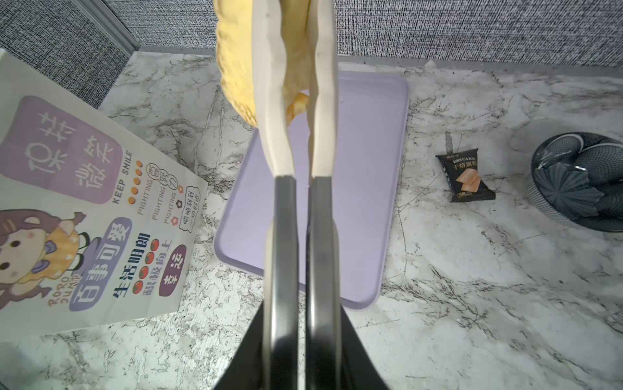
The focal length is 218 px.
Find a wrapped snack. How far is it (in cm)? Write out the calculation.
Pixel: (466, 175)
Endpoints: (458, 152), (473, 200)
Size in the image = √((473 - 458)² + (200 - 152)²) = 50 px
True size ≈ 6.8 cm
Distance from the camera = focal length · true size / size in the image = 218 · 6.8 / 50 = 29.6 cm
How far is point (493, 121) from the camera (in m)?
0.351
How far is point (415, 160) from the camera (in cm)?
35.5
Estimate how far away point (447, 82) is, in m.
0.389
